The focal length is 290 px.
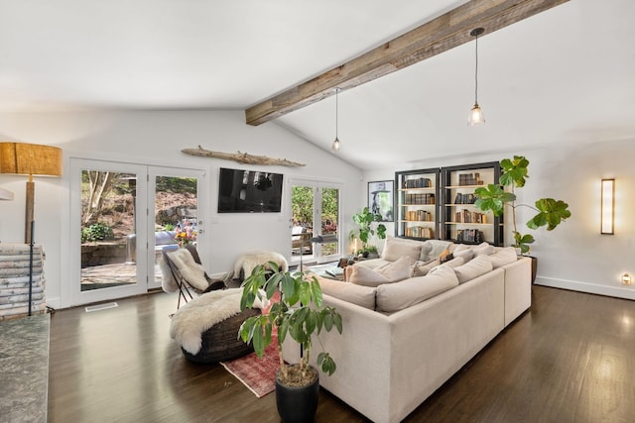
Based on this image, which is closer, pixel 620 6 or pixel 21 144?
pixel 620 6

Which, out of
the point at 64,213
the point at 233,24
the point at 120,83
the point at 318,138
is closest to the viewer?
the point at 233,24

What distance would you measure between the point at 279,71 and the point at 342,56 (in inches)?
30.9

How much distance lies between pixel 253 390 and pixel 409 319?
4.16 feet

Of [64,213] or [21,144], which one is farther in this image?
[64,213]

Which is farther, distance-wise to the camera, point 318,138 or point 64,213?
point 318,138

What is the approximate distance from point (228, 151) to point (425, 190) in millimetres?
4306

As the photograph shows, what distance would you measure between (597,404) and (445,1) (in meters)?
3.24

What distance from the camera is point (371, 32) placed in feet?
9.42

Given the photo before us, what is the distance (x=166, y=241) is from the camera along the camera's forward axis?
4.70 meters

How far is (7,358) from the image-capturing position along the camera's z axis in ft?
5.70

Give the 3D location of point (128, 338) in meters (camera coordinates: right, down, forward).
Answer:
(-1.93, 1.30, 2.98)

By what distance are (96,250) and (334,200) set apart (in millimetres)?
4900

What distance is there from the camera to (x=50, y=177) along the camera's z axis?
375cm

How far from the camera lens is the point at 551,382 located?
7.38ft

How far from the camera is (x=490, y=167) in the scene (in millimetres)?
5586

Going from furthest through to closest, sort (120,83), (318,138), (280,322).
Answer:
1. (318,138)
2. (120,83)
3. (280,322)

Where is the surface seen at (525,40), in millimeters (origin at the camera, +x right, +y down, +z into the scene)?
(2119, -1750, 2971)

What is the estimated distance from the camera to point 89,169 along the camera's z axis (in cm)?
403

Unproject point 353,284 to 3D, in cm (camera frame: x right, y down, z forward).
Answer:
(27, 55, 220)

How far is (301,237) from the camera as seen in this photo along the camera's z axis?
19.5 feet

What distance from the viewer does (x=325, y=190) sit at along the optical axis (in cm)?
714

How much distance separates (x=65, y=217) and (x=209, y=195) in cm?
197
